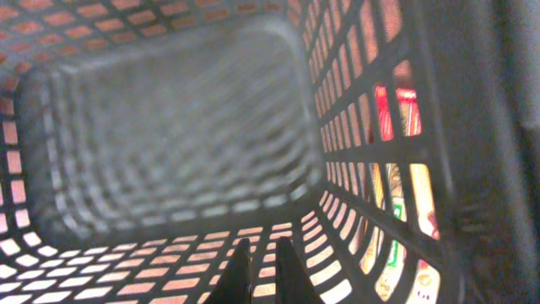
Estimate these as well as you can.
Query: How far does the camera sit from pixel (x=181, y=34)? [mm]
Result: 323 mm
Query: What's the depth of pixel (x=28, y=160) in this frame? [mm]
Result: 346 mm
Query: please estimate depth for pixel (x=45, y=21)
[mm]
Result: 271 mm
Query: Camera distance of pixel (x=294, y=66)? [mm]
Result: 304 mm
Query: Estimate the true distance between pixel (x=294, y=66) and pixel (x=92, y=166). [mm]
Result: 274 mm
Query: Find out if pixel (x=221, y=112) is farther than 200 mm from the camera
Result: Yep
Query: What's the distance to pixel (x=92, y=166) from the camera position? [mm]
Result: 337 mm
